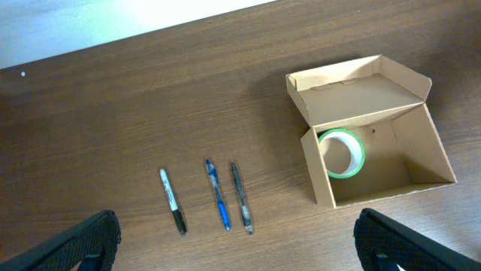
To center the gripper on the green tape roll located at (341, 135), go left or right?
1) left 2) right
2)
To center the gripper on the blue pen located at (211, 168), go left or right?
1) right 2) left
2)
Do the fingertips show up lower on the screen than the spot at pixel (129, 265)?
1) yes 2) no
2)
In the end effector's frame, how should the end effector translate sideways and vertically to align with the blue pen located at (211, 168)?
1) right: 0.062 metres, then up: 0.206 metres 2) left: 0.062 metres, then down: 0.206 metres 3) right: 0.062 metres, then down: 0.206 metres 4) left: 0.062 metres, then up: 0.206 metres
2)
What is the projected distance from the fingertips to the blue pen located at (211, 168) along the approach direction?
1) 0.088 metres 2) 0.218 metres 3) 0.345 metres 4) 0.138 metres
3)
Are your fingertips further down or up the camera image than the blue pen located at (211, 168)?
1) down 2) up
1)
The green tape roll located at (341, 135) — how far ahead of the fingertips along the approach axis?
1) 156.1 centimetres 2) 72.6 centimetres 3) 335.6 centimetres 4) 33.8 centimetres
4)
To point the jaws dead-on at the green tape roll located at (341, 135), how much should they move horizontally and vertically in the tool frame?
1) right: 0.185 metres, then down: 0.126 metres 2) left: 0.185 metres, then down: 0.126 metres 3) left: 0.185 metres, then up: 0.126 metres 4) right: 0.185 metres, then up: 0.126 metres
1)
